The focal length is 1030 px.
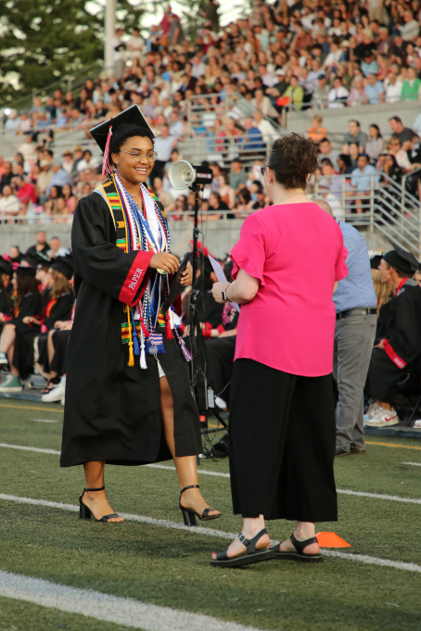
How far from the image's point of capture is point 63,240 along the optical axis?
20360 millimetres

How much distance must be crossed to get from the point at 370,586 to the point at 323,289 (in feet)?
4.16

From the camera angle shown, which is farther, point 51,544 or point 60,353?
point 60,353

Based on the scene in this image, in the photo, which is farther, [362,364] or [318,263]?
[362,364]

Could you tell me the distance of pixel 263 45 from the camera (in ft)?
75.8

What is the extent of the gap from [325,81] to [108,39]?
9.13m

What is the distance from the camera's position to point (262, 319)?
448cm

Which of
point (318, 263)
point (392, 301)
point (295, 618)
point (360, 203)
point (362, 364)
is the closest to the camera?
point (295, 618)

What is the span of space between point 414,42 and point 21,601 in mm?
17481

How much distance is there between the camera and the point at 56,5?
2047 inches

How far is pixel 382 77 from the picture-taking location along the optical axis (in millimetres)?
18935

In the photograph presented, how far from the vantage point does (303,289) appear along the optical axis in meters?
4.49

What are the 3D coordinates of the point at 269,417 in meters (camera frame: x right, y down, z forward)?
(0.25, 0.44, 4.48)

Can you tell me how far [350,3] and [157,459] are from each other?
18842 millimetres

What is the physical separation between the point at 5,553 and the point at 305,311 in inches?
67.5

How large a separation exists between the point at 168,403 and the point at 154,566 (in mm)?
1172

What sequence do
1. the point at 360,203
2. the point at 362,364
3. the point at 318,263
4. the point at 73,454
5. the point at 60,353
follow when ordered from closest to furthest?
the point at 318,263 < the point at 73,454 < the point at 362,364 < the point at 60,353 < the point at 360,203

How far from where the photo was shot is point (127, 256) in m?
5.18

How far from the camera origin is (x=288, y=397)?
451 centimetres

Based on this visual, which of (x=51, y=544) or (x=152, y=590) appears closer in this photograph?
(x=152, y=590)

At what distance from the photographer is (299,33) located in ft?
71.9

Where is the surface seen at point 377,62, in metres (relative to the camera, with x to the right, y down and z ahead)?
(3.15, -4.77, 19.33)

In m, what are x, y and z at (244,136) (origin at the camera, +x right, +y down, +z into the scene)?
(0.62, -3.30, 18.91)
